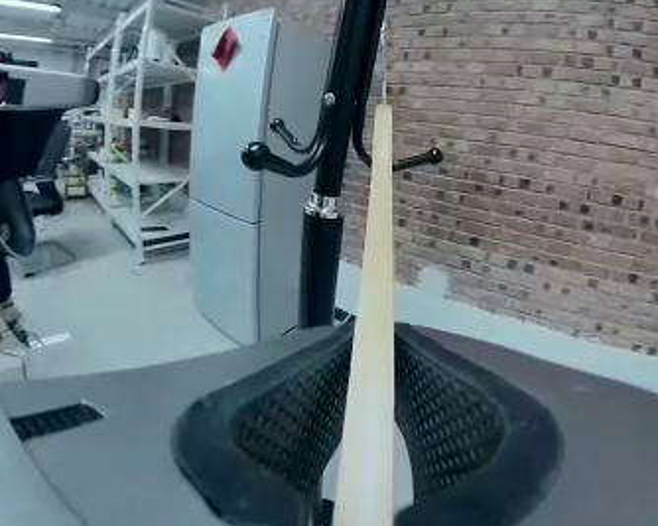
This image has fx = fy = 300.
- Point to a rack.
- [349, 18]
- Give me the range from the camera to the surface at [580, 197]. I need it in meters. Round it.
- around 0.9 m
